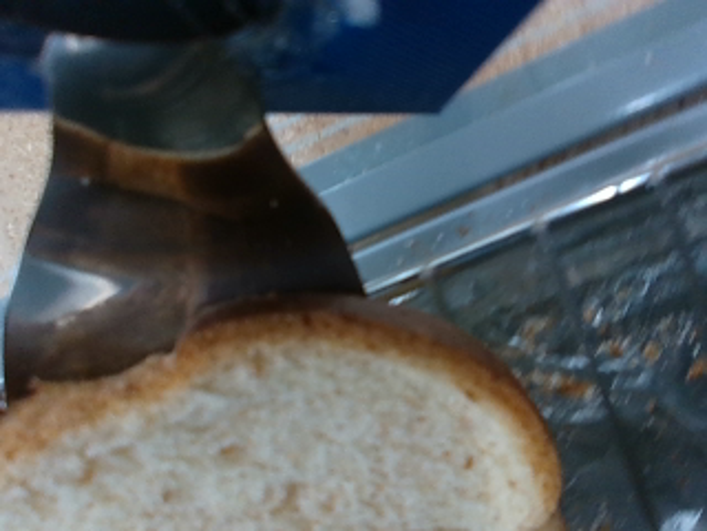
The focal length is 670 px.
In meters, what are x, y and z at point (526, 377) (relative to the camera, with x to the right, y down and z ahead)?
(0.041, 0.029, 0.170)

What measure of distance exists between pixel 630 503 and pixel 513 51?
11.6 centimetres

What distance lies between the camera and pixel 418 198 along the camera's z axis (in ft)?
0.533

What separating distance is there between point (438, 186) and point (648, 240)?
0.167 feet

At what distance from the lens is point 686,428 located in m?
0.169

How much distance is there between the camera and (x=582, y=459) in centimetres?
17.2

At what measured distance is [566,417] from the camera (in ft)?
0.560

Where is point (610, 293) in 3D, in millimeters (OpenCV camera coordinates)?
(60, 7, 165)

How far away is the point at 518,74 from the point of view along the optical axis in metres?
0.162

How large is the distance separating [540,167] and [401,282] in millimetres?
42

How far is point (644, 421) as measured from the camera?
170 mm

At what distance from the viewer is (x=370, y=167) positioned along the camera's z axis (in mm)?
166

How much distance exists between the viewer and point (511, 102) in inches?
6.35

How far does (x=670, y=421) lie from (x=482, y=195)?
0.242 ft

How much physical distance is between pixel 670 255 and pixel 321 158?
0.286 feet

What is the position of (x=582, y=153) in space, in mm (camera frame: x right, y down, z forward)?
(50, -25, 157)

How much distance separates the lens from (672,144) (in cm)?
15.4
